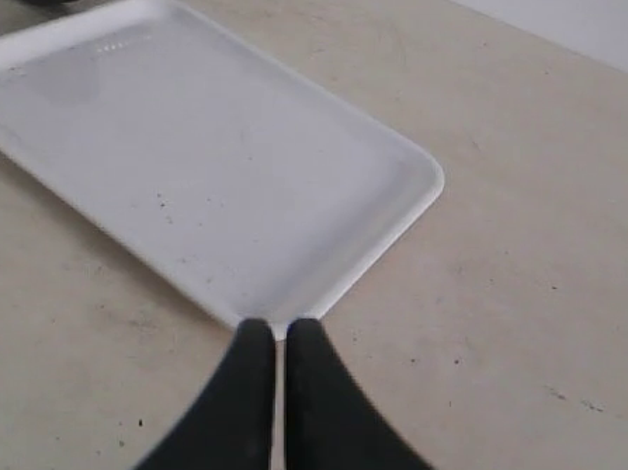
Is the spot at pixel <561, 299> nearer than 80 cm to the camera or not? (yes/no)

yes

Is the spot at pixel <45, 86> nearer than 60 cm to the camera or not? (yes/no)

yes

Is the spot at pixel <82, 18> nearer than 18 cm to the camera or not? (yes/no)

no

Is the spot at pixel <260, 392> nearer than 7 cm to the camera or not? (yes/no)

no

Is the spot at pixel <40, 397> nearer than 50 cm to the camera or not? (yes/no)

yes

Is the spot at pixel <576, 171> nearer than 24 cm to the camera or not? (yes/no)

no

